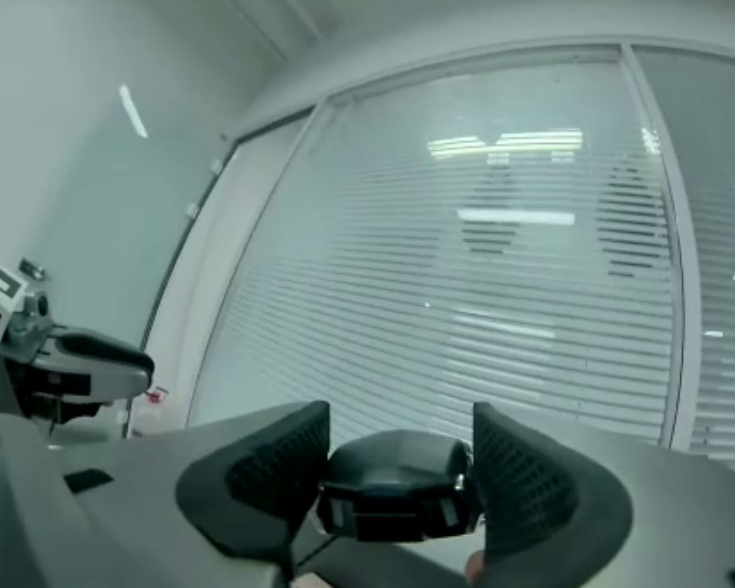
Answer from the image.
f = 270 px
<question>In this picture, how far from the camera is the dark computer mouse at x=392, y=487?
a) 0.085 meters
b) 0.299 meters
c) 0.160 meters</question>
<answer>a)</answer>
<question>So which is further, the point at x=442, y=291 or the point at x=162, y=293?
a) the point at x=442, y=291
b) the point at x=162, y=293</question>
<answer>b)</answer>
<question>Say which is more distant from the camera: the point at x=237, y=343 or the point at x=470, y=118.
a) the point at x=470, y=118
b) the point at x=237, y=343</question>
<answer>b)</answer>
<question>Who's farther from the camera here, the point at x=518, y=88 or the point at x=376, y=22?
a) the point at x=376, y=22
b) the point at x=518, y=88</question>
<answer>a)</answer>
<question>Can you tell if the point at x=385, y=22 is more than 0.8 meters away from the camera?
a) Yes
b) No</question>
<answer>a)</answer>
